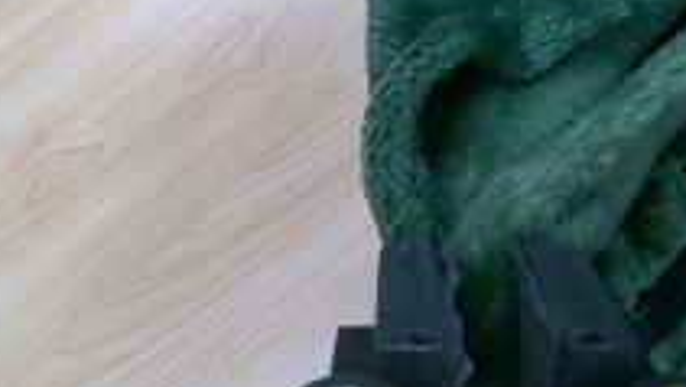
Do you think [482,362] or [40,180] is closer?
[482,362]

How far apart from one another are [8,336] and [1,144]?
0.073 meters

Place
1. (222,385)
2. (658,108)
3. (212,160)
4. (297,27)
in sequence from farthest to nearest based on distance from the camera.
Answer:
1. (297,27)
2. (212,160)
3. (222,385)
4. (658,108)

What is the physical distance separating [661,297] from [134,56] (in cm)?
20.2

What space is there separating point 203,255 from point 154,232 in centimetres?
1.9

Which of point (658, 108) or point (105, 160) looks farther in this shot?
point (105, 160)

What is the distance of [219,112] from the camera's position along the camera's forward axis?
0.843 ft

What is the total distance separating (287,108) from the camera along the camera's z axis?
254 millimetres

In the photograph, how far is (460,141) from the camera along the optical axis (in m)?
0.099

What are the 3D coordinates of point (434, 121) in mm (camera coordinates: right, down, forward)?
(13, -10, 101)

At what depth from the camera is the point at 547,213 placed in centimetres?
9.0

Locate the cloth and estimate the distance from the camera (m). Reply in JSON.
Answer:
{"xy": [622, 69], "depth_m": 0.098}

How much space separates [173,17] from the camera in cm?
28.0

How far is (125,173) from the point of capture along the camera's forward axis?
0.249 metres

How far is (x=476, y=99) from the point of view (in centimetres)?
9.9

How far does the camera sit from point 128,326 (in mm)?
223

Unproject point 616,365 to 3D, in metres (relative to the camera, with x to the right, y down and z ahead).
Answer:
(0.029, 0.018, 0.070)

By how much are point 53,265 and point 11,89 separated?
0.249 ft
